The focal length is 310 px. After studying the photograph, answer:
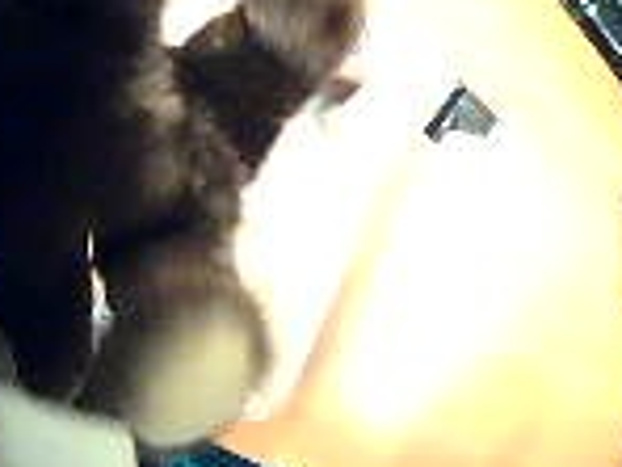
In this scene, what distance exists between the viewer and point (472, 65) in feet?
1.73

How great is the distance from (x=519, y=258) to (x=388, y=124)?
36.4 cm

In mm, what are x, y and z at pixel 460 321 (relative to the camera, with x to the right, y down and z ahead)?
(239, 163, 505)

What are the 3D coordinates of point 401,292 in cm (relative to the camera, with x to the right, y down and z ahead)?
(13.6, 9.7, 49.5)

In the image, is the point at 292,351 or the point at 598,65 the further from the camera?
the point at 598,65

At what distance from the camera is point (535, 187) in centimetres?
53.6

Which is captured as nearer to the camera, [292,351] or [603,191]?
[292,351]

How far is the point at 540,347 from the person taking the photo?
1.718ft

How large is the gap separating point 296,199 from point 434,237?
23.3cm

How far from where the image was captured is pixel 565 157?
1.805 ft

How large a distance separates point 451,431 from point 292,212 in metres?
0.46

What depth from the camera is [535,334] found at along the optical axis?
0.52m

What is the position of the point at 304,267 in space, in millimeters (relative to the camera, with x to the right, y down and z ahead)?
(-10, 48, 478)

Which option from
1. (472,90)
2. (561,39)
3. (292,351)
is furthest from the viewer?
(561,39)

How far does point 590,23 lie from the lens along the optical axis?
138.5 cm

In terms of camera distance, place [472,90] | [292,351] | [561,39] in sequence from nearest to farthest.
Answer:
[292,351] < [472,90] < [561,39]

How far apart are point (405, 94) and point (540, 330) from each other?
544mm

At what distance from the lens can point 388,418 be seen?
1.595 feet

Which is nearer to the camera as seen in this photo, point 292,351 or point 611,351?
point 292,351

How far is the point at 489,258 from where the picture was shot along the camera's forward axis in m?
0.52

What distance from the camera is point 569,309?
0.54 meters

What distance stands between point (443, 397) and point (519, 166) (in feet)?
1.55

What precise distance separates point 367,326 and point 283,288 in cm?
13.6
